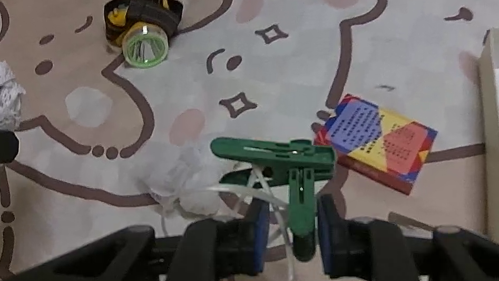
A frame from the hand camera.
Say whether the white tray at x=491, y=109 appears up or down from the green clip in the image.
up
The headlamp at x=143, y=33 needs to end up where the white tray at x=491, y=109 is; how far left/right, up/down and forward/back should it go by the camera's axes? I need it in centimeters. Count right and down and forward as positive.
[33.0, 8.0, -7.5]
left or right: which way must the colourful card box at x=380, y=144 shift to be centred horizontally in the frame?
left
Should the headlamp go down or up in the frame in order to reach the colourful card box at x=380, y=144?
down
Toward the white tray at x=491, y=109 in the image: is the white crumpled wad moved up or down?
up
